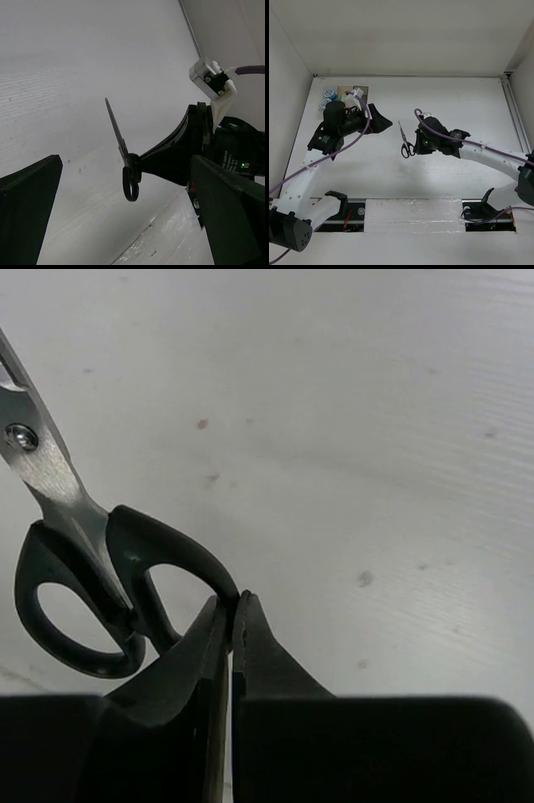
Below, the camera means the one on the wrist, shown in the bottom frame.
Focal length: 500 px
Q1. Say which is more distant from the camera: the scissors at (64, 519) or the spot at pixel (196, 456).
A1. The spot at pixel (196, 456) is farther.

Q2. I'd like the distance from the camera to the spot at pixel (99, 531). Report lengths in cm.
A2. 12.7 centimetres, roughly.

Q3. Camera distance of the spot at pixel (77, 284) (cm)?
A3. About 24.9 centimetres.

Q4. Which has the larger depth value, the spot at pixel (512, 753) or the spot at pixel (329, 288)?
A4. It would be the spot at pixel (329, 288).

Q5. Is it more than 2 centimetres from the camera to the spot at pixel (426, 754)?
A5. Yep.

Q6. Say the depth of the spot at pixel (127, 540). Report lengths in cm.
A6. That's 12.6 centimetres.

